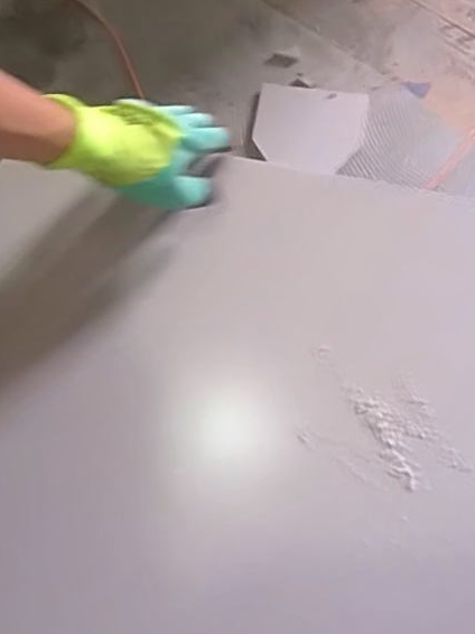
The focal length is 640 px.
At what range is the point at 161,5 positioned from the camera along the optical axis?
3.680 feet

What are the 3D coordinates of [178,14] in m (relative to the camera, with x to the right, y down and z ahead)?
(-0.104, -0.546, 1.115)

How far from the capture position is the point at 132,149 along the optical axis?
1.660ft

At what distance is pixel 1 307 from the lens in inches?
25.02

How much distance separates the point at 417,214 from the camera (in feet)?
1.99

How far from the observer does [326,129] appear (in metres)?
1.02

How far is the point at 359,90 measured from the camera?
1030mm

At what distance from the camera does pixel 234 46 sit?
1078 mm

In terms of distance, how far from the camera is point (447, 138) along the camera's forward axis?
982 mm

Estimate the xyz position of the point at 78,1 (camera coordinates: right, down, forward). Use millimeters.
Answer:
(-276, -561, 1126)

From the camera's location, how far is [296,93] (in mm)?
1042

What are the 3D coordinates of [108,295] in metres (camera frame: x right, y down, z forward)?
(-0.117, -0.025, 0.633)
